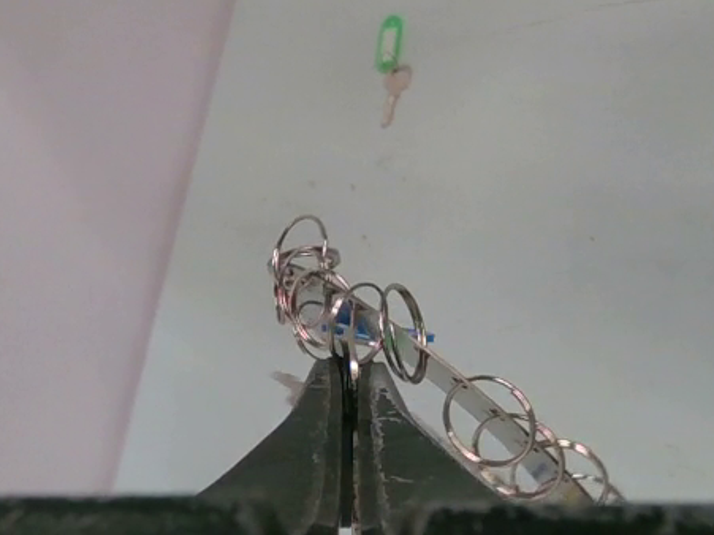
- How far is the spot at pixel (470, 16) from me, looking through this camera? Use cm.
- 52.2 cm
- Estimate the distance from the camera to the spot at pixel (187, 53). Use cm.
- 71.7 cm
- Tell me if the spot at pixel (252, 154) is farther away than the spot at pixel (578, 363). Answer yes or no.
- yes
